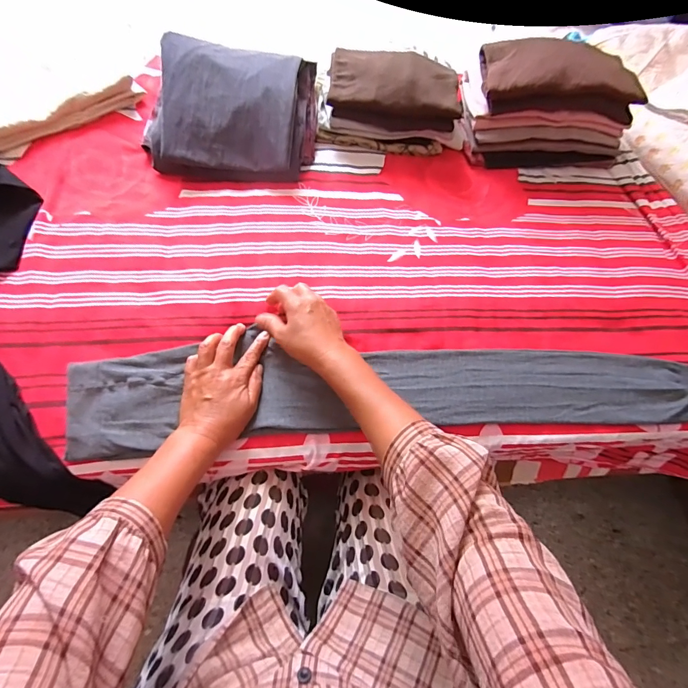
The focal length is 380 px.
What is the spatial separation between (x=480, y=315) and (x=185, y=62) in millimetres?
634

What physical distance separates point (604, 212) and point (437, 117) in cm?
35.3

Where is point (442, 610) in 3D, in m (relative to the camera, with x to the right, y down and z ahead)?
(0.075, 0.203, 0.292)

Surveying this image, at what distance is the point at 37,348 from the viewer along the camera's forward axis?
1.622ft

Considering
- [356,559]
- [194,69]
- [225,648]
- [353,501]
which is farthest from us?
[194,69]

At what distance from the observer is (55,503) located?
0.454 meters

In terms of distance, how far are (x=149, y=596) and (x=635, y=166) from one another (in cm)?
103.2

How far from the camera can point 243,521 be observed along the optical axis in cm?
45.5

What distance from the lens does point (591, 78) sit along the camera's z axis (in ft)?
2.119

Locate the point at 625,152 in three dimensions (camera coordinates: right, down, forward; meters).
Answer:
(0.567, -0.385, 0.770)

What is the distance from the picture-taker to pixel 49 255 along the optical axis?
0.551 m

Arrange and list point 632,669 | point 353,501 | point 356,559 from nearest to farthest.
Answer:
point 356,559 → point 353,501 → point 632,669

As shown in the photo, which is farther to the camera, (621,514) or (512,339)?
(621,514)

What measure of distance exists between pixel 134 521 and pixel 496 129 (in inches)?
31.95

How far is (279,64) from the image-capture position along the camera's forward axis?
65.4cm

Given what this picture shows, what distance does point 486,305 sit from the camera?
1.885 feet

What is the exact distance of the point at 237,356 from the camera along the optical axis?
518mm

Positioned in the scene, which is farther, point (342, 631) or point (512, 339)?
point (512, 339)

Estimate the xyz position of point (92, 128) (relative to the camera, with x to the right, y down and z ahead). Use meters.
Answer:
(-0.447, -0.384, 0.680)

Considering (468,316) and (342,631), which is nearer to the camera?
(342,631)

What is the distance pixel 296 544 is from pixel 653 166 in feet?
3.102

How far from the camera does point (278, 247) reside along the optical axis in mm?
598

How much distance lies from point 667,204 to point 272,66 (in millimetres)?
759
